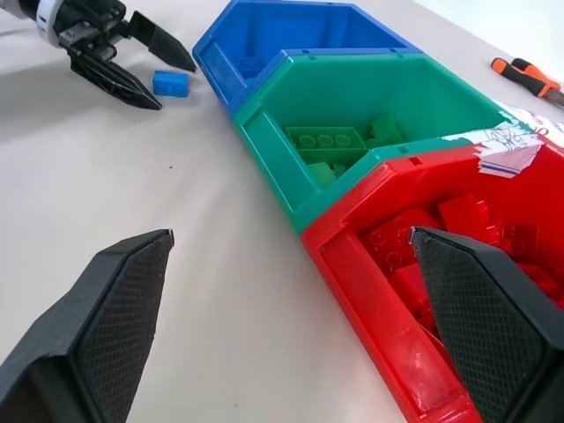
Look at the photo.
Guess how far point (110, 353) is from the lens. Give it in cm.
It's 6.3 cm away.
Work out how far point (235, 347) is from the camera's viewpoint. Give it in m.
It's about 0.188 m away.
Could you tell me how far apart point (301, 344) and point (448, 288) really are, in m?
It comes to 0.128 m.
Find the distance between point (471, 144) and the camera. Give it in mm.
The depth is 217 mm.
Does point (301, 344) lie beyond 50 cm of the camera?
Nope
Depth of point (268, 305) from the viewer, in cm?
20.8 cm.
